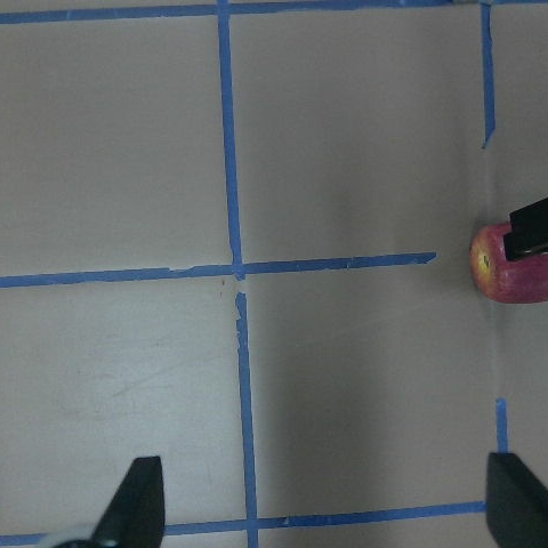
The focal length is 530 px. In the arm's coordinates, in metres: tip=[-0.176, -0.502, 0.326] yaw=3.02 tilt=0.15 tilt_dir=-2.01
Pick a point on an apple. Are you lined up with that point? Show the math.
Apple: at (537, 279)
Spot straight below the gripper: (281, 347)
Offset right in the picture ~ 0.207 m
Offset up in the picture ~ 0.057 m
Picture right, in the arm's axes = (cos(yaw), sin(yaw)) = (cos(3.02), sin(3.02)) = (-0.993, 0.121)
Picture up, in the arm's axes = (-sin(yaw), cos(yaw)) = (-0.121, -0.993)
Move = offset right * picture right + offset up * picture up = 0.207 * (-0.993, 0.121) + 0.057 * (-0.121, -0.993) = (-0.212, -0.032) m
New position = tip + move = (-0.176, -0.502) + (-0.212, -0.032) = (-0.388, -0.534) m
Length of the move = sqrt((-0.212)**2 + (-0.032)**2) = 0.214 m
Lined up (within 0.02 m)? 0.214 >= 0.02, so no
